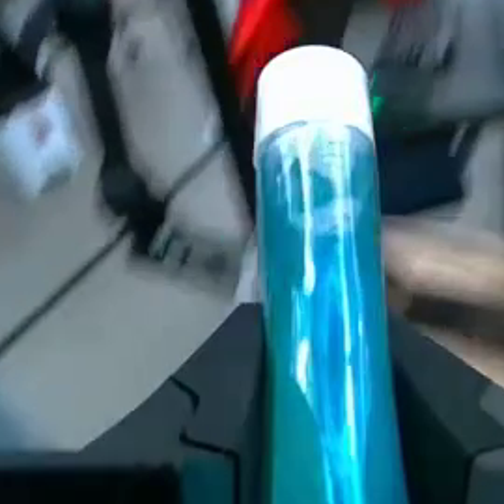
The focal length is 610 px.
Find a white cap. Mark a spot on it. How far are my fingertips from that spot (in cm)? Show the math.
Where the fingertips would meet: at (313, 329), depth ≈ 10.9 cm
White cap: at (314, 90), depth ≈ 10.8 cm
Ahead = object depth − fingertip depth = 10.8 − 10.9 = -0.1 cm
Right of the fingertips ≈ 0.0 cm
Down from the fingertips ≈ -4.3 cm
Straight-line distance = √(ahead² + right² + down²) = √((-0.1)² + 0.0² + (-4.3)²) = 4.3 cm
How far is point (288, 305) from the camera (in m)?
0.087
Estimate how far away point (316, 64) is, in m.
0.114
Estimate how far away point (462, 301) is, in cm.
72.3
